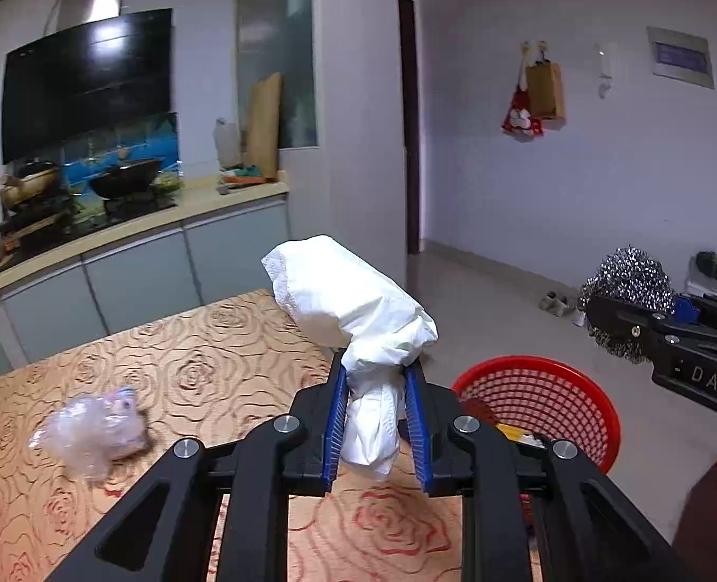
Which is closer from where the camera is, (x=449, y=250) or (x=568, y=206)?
(x=568, y=206)

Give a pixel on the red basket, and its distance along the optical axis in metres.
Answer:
(592, 397), 0.301 metres

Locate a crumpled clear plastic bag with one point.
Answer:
(92,429)

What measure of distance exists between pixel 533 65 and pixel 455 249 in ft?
4.72

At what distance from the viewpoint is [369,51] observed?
0.79 m

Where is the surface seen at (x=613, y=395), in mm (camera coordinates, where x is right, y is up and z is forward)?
(1063, -452, 1008)

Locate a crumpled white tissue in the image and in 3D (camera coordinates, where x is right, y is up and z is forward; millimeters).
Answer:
(351,297), at (-3, -2, 115)

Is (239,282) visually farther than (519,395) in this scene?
Yes

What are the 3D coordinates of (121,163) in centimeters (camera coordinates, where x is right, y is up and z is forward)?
(-81.9, 42.6, 83.4)

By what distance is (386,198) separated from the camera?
1044 mm

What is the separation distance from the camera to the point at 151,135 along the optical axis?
1.13 meters

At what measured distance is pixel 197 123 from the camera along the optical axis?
1.24 meters

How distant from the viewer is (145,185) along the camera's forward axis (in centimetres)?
98.2

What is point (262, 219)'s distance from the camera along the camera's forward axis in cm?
107.6

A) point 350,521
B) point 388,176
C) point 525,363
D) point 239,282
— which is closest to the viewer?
point 350,521

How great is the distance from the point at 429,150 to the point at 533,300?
129.2 cm

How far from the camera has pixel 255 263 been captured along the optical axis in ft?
3.67

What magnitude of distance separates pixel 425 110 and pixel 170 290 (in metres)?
2.06

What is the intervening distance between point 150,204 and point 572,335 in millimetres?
1989

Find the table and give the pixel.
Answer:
[203, 356]

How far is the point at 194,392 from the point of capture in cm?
34.1
